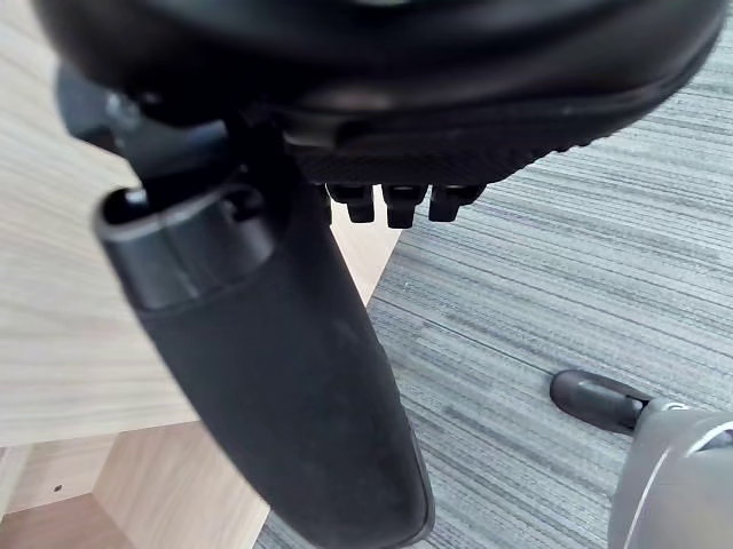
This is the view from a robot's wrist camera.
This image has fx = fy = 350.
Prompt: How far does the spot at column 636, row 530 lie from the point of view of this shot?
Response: 21.5 cm

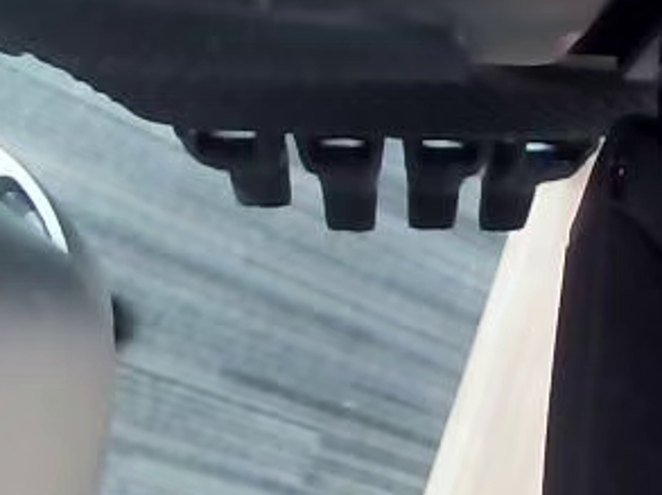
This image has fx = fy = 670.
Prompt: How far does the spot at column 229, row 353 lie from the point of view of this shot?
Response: 60.5 cm

